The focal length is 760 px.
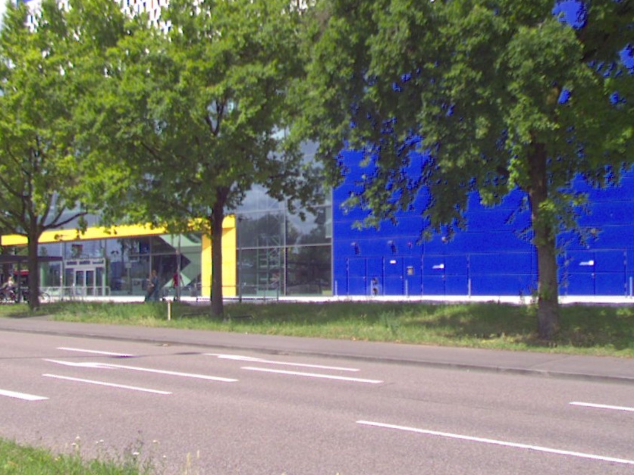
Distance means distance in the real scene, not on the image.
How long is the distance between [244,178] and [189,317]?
6107 millimetres

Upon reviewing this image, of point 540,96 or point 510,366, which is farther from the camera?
point 540,96

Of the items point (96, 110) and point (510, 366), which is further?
point (96, 110)

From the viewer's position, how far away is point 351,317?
2528 cm

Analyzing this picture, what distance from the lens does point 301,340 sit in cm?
2102

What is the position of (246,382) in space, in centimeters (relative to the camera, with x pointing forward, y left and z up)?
(1175, 112, -221)

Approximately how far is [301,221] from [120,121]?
30.0ft

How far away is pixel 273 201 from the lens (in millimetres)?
32792

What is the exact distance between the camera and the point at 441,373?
1453 cm

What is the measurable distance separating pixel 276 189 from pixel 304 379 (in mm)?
15527

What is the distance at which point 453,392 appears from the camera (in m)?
11.3

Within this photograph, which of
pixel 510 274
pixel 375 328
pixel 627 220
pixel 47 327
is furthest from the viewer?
pixel 510 274

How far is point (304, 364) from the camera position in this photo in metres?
16.0

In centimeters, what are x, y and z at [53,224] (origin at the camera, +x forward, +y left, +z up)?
(3377, 1202, 56)

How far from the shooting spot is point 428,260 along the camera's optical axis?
130 feet

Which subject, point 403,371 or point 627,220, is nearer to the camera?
point 403,371

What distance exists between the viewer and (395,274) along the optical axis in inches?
1605

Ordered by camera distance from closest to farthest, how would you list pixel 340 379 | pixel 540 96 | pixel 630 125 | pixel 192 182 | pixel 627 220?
pixel 340 379, pixel 540 96, pixel 630 125, pixel 192 182, pixel 627 220

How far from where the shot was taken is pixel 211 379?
39.0ft

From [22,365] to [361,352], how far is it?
7656mm

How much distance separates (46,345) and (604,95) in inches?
627

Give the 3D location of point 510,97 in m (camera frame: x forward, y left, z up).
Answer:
(16.65, -4.11, 2.92)

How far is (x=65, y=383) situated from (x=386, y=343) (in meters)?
10.6
